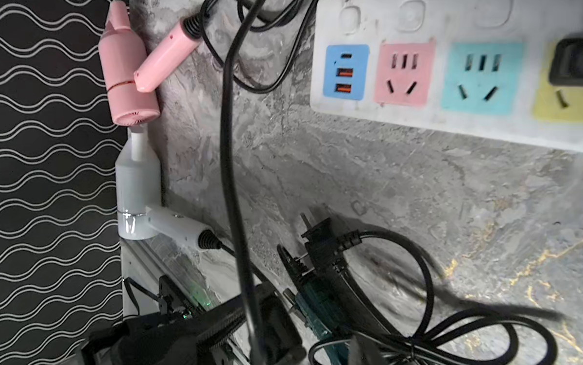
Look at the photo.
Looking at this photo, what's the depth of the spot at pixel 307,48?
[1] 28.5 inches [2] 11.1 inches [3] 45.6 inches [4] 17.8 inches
2
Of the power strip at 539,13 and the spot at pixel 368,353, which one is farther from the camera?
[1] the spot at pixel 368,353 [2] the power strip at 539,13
2
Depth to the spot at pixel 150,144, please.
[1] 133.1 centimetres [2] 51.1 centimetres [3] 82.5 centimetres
2
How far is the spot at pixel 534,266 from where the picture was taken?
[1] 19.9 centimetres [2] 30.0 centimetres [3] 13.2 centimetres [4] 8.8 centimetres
1
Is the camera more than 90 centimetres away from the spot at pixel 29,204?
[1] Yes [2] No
2
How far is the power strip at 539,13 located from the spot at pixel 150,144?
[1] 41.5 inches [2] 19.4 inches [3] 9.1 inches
2
